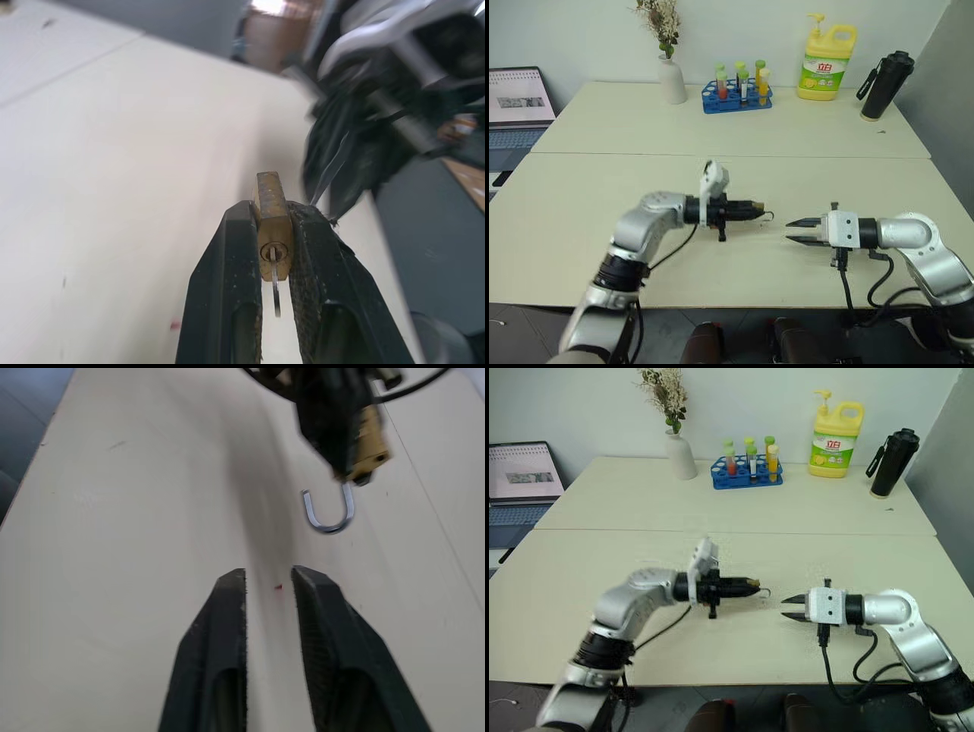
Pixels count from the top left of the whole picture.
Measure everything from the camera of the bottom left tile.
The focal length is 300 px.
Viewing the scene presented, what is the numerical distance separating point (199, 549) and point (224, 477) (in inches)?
2.77

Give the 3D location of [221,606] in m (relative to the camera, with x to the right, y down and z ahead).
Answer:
(-0.005, 0.014, 0.073)

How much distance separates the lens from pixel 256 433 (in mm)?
280

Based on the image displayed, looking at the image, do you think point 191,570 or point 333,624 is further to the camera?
point 191,570

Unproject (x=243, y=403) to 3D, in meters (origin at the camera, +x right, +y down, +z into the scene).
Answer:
(0.004, -0.142, 0.293)

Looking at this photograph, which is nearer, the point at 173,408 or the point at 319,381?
the point at 319,381

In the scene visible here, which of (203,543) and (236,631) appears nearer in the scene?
(236,631)

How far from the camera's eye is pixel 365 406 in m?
0.117

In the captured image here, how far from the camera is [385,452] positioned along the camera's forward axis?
120 mm

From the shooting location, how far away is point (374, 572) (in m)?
0.253

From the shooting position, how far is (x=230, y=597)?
76mm

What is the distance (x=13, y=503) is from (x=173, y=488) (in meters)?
0.095

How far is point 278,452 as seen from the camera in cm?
28.0

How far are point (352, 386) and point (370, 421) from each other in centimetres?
1.5

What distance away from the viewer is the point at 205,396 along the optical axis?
0.275 m

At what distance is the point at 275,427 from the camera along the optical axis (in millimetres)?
295

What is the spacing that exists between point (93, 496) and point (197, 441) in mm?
99
